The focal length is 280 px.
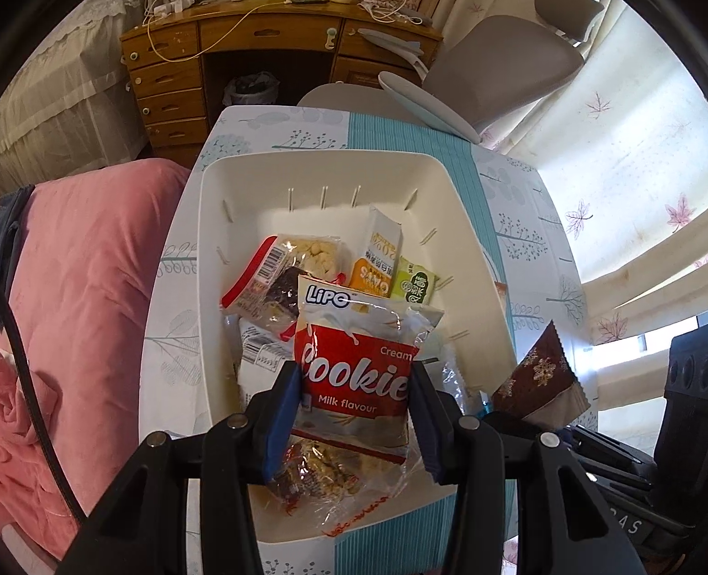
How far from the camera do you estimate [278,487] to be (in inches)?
6.08

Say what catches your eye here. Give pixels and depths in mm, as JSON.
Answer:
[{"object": "cookie bag", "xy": [359, 367], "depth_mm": 112}]

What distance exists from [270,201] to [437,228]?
7.50 inches

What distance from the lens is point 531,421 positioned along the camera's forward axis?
0.361ft

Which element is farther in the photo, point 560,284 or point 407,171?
point 560,284

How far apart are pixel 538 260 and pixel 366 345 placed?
419mm

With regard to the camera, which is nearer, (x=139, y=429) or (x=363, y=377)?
(x=363, y=377)

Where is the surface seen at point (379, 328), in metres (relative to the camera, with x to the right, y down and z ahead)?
(0.011, 0.017, 0.114)

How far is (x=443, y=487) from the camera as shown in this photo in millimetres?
167

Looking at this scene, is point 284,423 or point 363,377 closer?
point 284,423

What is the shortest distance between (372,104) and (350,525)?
0.98 m

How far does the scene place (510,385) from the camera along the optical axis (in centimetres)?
13.2

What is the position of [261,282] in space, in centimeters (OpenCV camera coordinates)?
(-8.3, -0.4, 24.3)

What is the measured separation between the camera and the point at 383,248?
297 millimetres

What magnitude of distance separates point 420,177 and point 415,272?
113mm

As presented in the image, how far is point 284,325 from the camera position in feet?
0.73

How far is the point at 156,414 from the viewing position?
0.21m

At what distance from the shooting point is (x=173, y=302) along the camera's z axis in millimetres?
251
